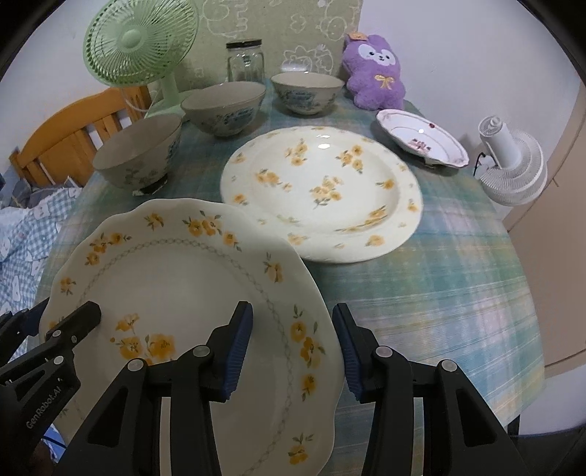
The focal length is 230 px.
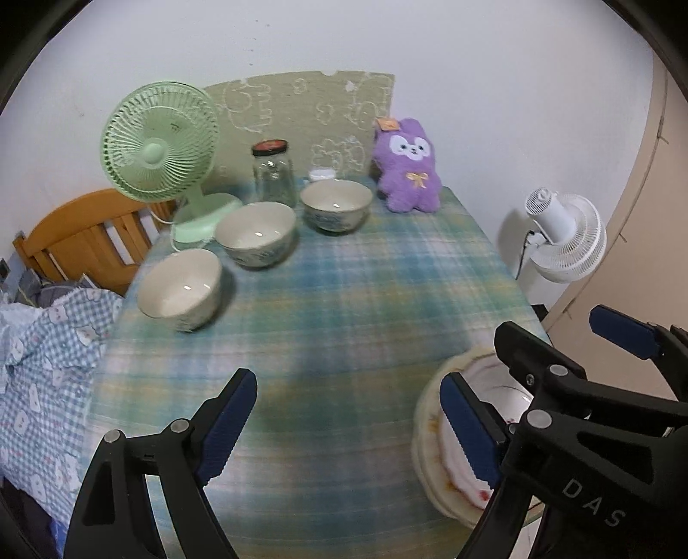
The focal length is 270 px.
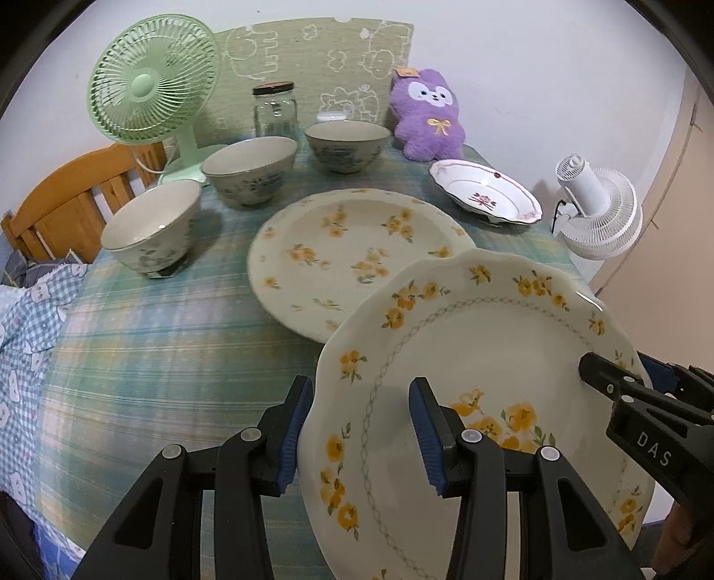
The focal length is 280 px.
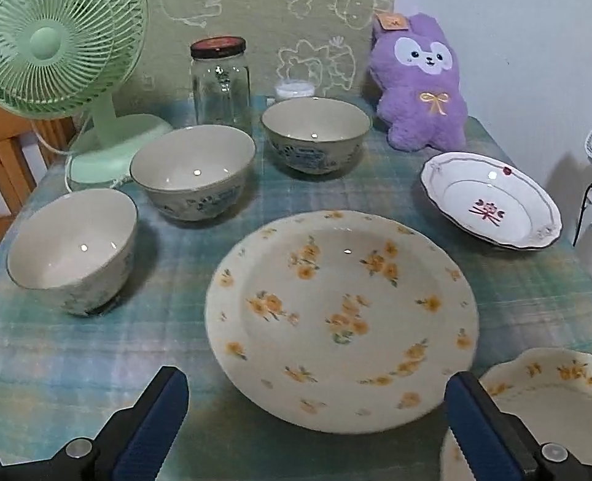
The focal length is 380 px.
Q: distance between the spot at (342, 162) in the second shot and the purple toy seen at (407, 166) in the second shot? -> 18 centimetres
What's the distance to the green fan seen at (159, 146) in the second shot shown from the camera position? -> The depth is 26 centimetres.
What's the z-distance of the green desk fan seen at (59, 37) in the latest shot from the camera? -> It's about 28 centimetres away.
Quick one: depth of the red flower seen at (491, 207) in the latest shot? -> I'd estimate 40 centimetres.
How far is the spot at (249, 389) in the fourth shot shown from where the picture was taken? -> It's about 22 centimetres away.
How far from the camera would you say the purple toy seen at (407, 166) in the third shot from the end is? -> 47 centimetres or so.
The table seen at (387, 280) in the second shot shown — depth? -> I'd say 39 centimetres.
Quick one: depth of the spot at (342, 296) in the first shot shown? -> It's roughly 18 centimetres from the lens.
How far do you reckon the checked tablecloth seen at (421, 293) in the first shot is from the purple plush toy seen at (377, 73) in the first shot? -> It comes to 43 centimetres.
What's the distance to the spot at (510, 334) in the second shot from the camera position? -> 10 centimetres, roughly.
